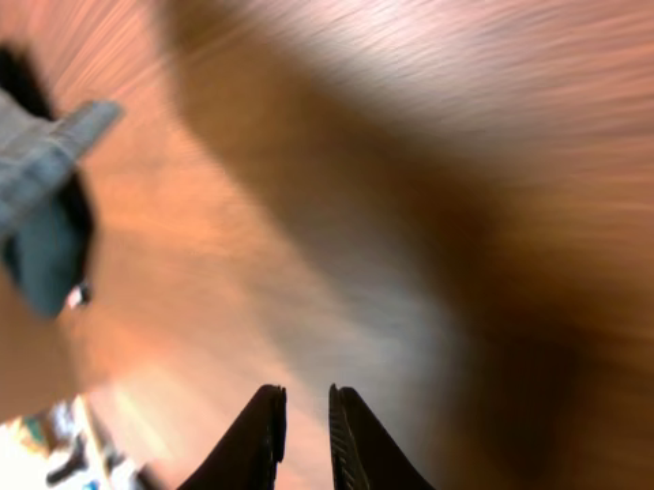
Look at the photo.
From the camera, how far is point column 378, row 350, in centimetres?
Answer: It's 16.6cm away.
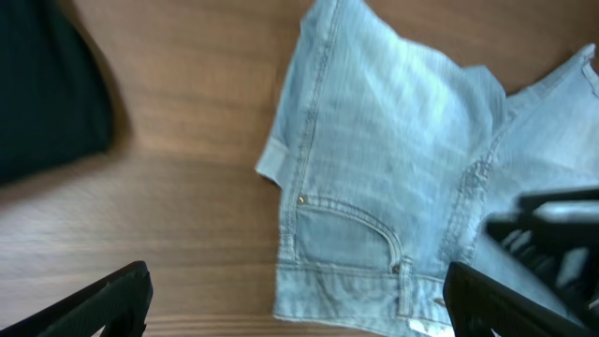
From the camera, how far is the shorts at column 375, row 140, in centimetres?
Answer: It's 30.2cm away.
